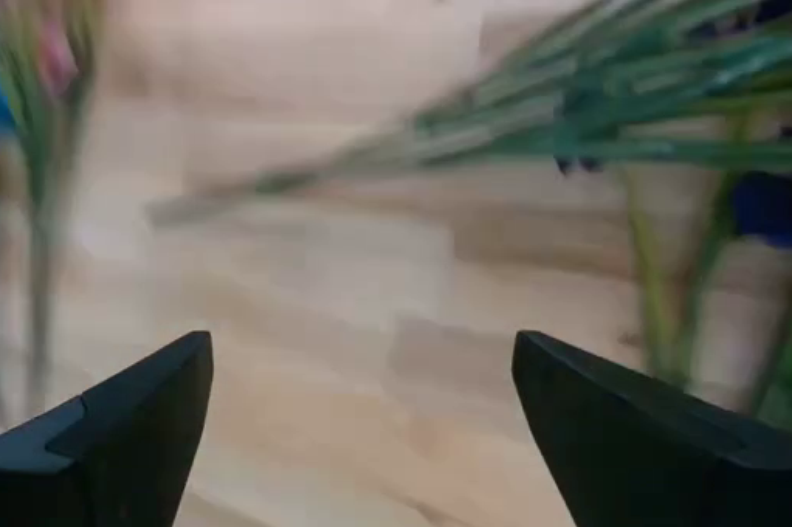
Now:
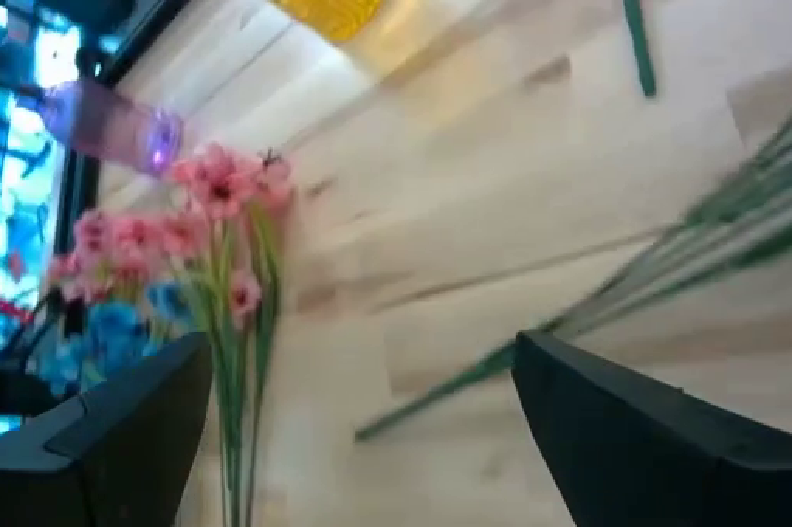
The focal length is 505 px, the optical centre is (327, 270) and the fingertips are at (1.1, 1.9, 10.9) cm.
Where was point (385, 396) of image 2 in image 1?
[177, 186]
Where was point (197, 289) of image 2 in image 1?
out of view
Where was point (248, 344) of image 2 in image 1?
[57, 112]
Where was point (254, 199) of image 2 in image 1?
out of view
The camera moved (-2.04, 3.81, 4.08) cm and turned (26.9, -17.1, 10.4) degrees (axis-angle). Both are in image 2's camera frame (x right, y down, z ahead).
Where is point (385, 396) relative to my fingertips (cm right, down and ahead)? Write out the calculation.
In image 1: (177, 186)
Lens distortion: small
Without the rotation = (177, 186) rotated by (-26.9, 17.1, -10.4) degrees = (340, 443)
Parallax in y = 443 - 396 = 47 px
Pixels from centre = 443 - 270 = 173 px
Depth = (focal length * move down - pixels from centre * move ahead) / parallax = (505 * 3.81 - 173 * 4.08) / 47 = (1924.05 - 705.84) / 47 = 1218.21 / 47 = 25.9 cm
Right of the camera = (x - centre x) * depth / focal length = (385 - 327) * 25.9 / 505 = 3.0 cm
Down from the camera = (y - centre y) * depth / focal length = (396 - 270) * 25.9 / 505 = 6.5 cm
From the fingertips = (right, down, depth) - fingertips = (3.0, 6.5, 25.9) - (1.1, 1.9, 10.9) = (1.9, 4.6, 15.0) cm
Is that point where the fingertips would close? no
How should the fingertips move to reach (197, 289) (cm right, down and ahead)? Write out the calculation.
In image 1: out of view, so can't triangulate
Estimated depth ~ 33.7 cm
Right of the camera = (x - centre x) * depth / focal length = (197 - 327) * 33.7 / 505 = -8.7 cm
Down from the camera = (y - centre y) * depth / focal length = (289 - 270) * 33.7 / 505 = 1.3 cm
From the fingertips = (right, down, depth) - fingertips = (-8.7, 1.3, 33.7) - (1.1, 1.9, 10.9) = (-9.8, -0.6, 22.8) cm
Is that point where the fingertips would close? no
